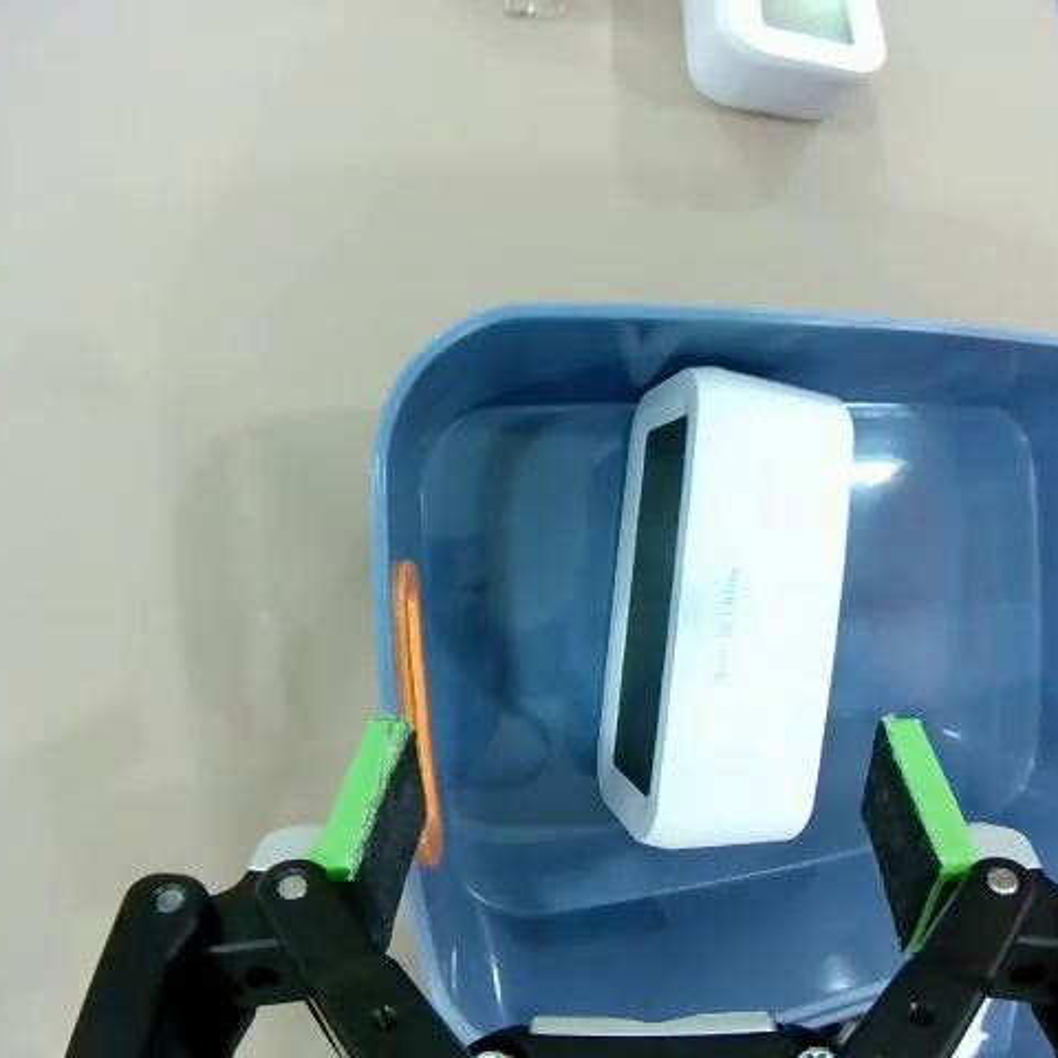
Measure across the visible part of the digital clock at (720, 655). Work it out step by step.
Physical size ≈ 12.8 cm
Edges: (700, 846), (750, 377)
Apparent size = sqrt((750 - 700)^2 + (846 - 377)^2) = 472 px
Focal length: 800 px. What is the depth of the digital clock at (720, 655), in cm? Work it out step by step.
Distance = focal length * physical size / apparent size = 800 * 12.8 / 472 = 21.7 cm
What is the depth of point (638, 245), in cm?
28.8
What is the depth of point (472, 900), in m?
0.259
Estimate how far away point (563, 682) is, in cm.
27.1
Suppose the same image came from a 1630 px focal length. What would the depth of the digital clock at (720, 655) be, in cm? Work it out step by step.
Distance = focal length * physical size / apparent size = 1630 * 12.8 / 472 = 44.2 cm
